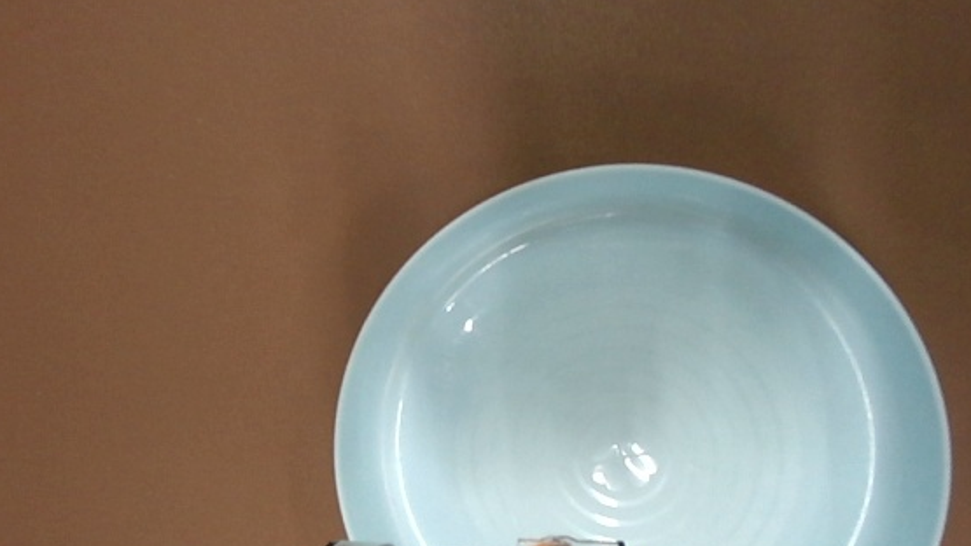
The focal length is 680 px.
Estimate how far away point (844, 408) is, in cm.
20.7
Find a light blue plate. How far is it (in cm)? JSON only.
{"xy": [637, 354], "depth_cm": 21.5}
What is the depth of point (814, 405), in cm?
20.9
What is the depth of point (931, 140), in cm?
20.0
